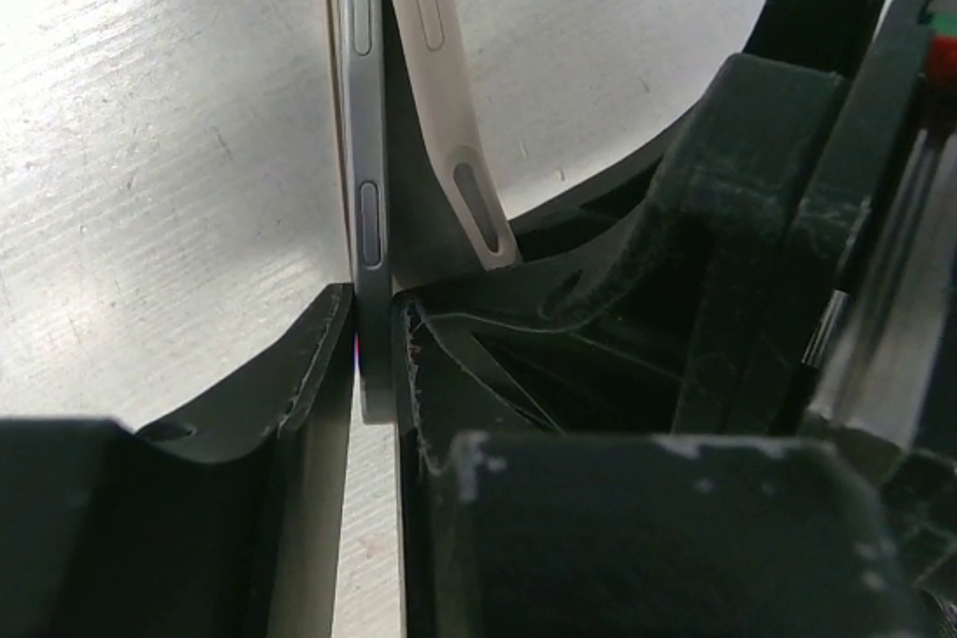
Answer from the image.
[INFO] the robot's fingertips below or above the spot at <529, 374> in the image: above
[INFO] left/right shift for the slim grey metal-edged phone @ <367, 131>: 0.1 centimeters to the left
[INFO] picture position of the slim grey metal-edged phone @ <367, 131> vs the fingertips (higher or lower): higher
